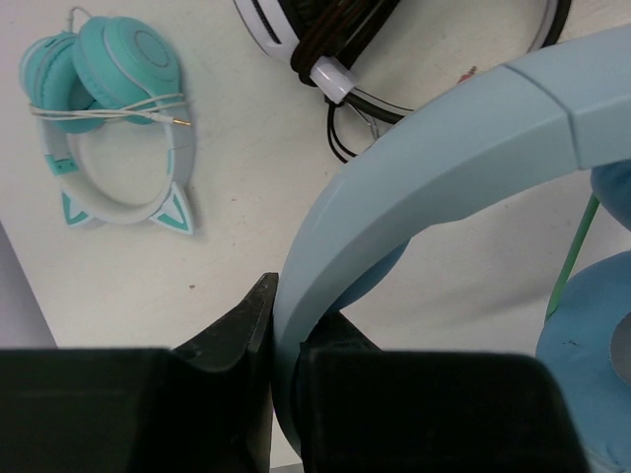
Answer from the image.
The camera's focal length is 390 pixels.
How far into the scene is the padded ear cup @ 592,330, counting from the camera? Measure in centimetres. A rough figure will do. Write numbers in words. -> sixteen centimetres
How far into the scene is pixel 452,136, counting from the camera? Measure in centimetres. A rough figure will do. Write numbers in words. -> seven centimetres
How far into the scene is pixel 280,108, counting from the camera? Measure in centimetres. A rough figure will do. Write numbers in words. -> thirty-three centimetres
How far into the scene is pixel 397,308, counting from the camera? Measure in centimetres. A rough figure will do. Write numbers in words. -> thirty-two centimetres
